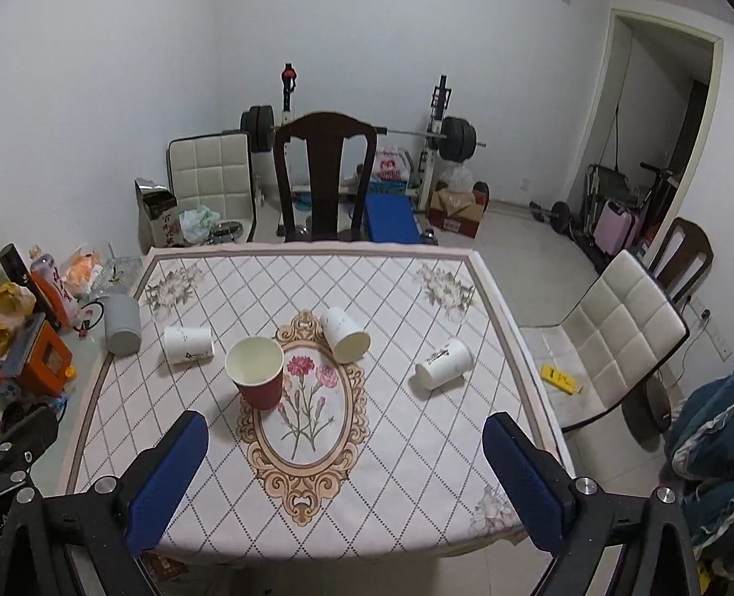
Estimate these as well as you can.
Euclidean the upright red cup at [256, 372]–point [176, 320] - 0.29 m.
the upright red cup at [256, 372] depth (from camera) - 0.47 m.
measured distance the counter at [401, 470] to point [571, 260] - 2.64 m.
the counter at [401, 470] depth value - 0.46 m.
point [81, 367] to point [500, 78] straight line - 2.85 m.
camera-to-point [176, 320] distance - 0.62 m.
depth at point [374, 150] - 1.31 m.
